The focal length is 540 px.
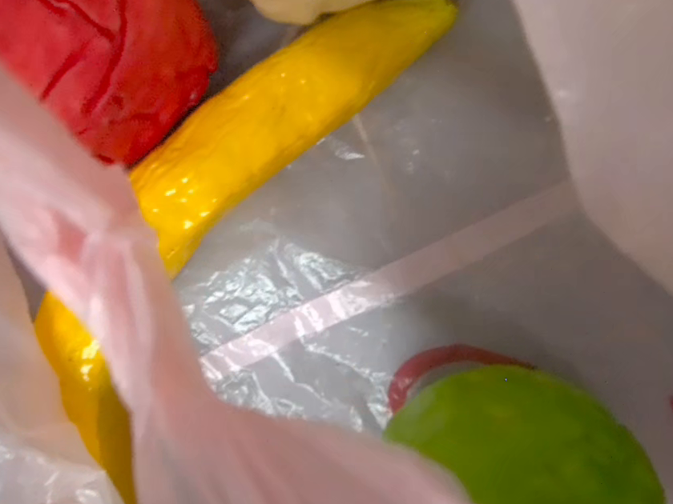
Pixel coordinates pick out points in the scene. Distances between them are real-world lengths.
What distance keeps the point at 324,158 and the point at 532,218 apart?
0.215 ft

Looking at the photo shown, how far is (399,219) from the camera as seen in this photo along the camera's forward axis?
168 mm

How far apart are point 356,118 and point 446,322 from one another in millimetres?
66

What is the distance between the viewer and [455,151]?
0.536ft

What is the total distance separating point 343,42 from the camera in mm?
142

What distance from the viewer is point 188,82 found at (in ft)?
0.495

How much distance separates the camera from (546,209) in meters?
0.162

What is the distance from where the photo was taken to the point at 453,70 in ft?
0.524

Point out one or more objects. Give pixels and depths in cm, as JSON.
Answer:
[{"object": "yellow banana", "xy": [251, 138], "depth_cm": 14.4}]

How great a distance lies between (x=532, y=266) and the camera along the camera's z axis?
16.5 cm

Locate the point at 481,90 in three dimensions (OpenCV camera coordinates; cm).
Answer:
(4.3, -4.5, 15.9)

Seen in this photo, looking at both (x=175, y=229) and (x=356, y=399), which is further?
(x=356, y=399)

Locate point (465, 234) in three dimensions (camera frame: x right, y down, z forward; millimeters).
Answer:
(39, -5, 166)

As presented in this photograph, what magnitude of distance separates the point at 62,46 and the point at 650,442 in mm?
198

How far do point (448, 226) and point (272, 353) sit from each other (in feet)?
0.225

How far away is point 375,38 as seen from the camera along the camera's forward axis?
0.143 m

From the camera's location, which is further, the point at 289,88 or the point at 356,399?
the point at 356,399
